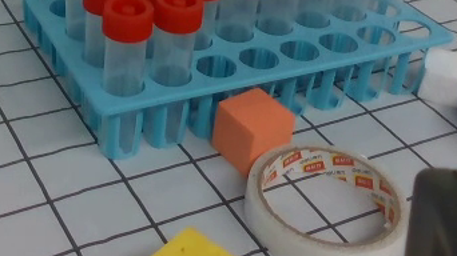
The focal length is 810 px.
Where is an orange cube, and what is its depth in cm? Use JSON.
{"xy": [251, 122], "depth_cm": 49.4}
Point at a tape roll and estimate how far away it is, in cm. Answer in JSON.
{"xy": [314, 255], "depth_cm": 43.5}
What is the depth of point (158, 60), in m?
0.49
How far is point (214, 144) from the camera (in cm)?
52.0
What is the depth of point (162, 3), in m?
0.46
